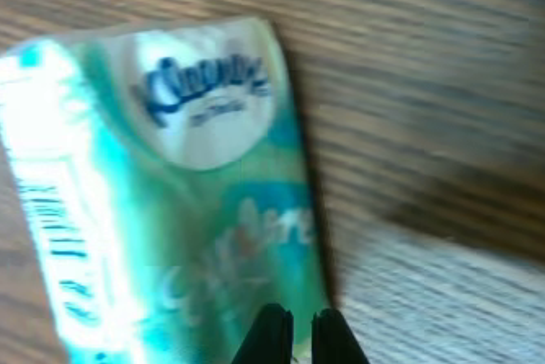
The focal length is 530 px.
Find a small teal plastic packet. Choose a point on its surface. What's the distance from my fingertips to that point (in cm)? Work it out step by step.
Where the fingertips would meet: at (314, 334), depth ≈ 9.5 cm
Small teal plastic packet: at (144, 110), depth ≈ 8.2 cm
Ahead = object depth − fingertip depth = 8.2 − 9.5 = -1.3 cm
Right of the fingertips ≈ -2.6 cm
Down from the fingertips ≈ -3.9 cm
Total distance = √(ahead² + right² + down²) = √((-1.3)² + (-2.6)² + (-3.9)²) = 4.9 cm
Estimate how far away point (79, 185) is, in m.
0.08
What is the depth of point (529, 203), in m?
0.10
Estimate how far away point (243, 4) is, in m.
0.12
